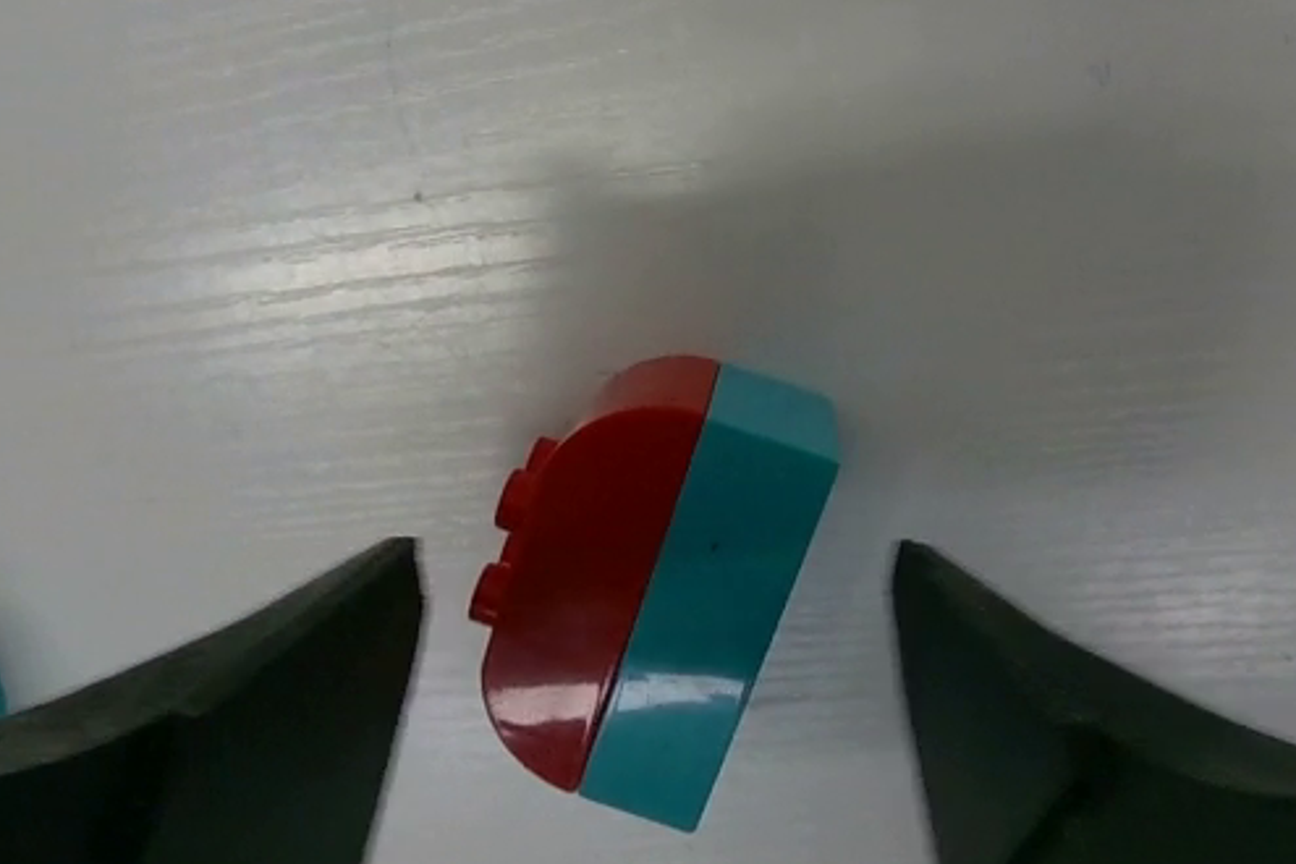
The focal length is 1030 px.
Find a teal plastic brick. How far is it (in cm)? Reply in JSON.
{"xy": [765, 456], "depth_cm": 13.5}
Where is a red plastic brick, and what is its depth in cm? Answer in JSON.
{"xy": [585, 509], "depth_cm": 14.0}
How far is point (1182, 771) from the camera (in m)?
0.070
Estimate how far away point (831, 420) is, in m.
0.152
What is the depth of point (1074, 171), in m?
0.151
